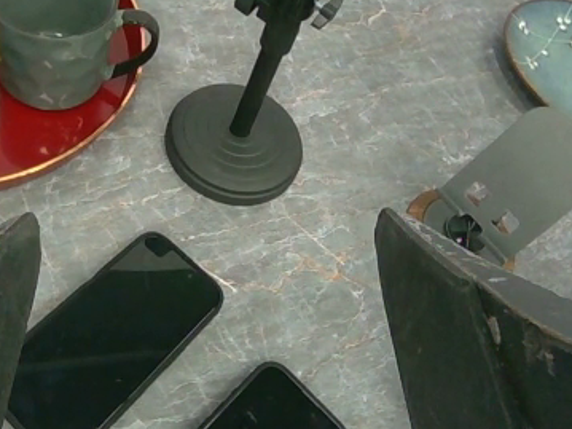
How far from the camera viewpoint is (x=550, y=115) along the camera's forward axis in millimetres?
441

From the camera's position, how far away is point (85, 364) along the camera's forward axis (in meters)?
0.377

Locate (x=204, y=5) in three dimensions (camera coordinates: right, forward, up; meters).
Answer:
(-0.078, 0.578, 0.200)

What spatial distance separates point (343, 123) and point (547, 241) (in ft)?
0.650

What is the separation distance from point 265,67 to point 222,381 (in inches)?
8.21

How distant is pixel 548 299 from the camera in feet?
0.324

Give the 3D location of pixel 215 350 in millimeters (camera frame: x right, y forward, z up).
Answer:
(-47, 418, -88)

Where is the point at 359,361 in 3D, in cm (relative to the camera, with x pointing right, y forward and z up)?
(4.9, 44.7, -9.9)

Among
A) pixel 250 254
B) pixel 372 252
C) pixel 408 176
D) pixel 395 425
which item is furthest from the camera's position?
pixel 408 176

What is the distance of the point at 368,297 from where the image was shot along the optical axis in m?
0.475

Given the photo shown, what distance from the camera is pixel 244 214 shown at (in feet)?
1.566

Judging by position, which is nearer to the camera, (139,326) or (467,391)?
(467,391)

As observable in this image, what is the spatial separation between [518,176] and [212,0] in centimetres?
32.2

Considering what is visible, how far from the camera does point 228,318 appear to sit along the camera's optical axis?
0.431m

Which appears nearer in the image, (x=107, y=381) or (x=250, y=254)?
(x=107, y=381)

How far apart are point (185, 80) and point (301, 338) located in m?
0.236

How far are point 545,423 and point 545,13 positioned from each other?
2.377 feet

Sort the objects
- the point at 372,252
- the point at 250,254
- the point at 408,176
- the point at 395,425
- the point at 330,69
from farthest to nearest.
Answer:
the point at 330,69, the point at 408,176, the point at 372,252, the point at 250,254, the point at 395,425

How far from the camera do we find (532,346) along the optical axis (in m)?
0.083

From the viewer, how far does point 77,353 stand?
0.378 m

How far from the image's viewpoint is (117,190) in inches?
17.81

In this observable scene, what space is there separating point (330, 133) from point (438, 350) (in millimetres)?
441
